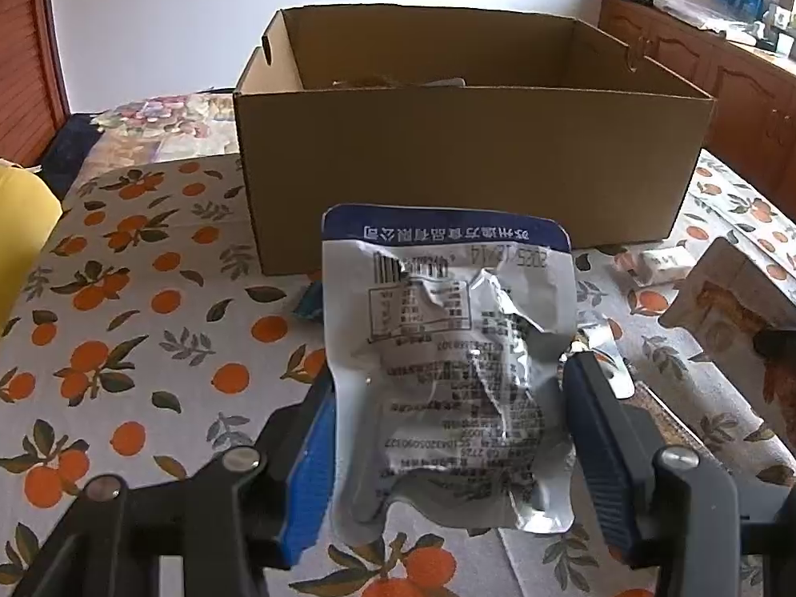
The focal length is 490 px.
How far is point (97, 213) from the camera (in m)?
0.33
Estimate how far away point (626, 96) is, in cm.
27.7
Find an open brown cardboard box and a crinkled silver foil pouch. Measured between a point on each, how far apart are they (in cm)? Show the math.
Open brown cardboard box: pixel (469, 156), depth ≈ 27.7 cm
Crinkled silver foil pouch: pixel (450, 372), depth ≈ 10.4 cm
Offset in the image plane ≈ 7.5 cm
Depth offset = 27.7 - 10.4 = 17.3 cm
Distance = √(offset in the image plane² + depth offset²) = √(7.5² + 17.3²) = 18.9 cm
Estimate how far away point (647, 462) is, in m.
0.07
